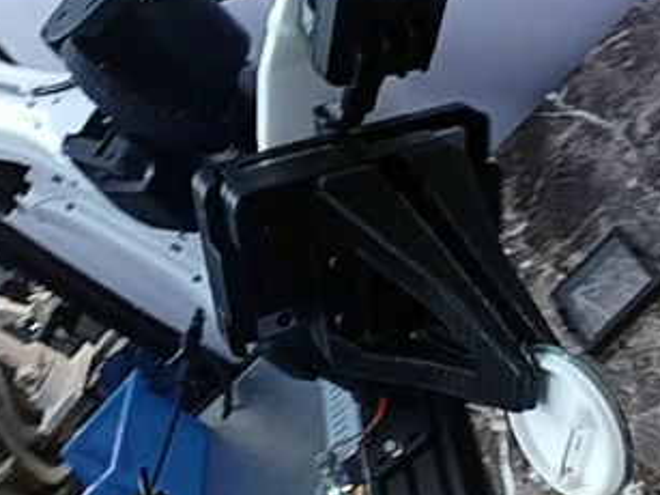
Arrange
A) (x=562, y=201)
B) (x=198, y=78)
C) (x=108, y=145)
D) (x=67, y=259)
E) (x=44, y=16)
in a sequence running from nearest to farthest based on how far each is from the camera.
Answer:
(x=198, y=78)
(x=108, y=145)
(x=562, y=201)
(x=44, y=16)
(x=67, y=259)

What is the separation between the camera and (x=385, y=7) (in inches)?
7.14

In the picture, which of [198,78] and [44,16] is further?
[44,16]

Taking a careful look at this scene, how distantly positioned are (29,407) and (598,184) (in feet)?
7.697

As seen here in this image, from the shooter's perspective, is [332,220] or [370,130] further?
[370,130]

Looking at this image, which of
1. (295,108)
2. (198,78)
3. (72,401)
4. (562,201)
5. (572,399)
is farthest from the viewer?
(72,401)

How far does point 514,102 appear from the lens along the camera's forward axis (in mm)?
673

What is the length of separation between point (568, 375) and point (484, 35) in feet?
1.771

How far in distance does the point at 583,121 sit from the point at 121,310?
1.764ft

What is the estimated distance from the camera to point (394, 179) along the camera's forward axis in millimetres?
210

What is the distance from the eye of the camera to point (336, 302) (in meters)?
0.221

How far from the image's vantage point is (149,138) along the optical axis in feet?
0.936

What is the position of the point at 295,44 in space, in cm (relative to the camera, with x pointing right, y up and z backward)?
(-1.0, 5.7, -20.3)

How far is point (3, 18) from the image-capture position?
25.02 inches

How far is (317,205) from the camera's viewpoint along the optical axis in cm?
20.3

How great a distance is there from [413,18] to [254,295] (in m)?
0.095

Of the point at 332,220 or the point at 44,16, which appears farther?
the point at 44,16

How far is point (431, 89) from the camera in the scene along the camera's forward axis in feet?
2.183

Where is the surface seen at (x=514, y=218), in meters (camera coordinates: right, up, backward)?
(0.154, 0.023, -0.602)

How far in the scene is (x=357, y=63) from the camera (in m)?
0.192

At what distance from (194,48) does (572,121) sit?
43.7 centimetres

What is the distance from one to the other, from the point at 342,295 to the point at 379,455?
1.240ft

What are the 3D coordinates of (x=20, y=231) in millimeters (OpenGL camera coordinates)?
(-344, 11, -772)
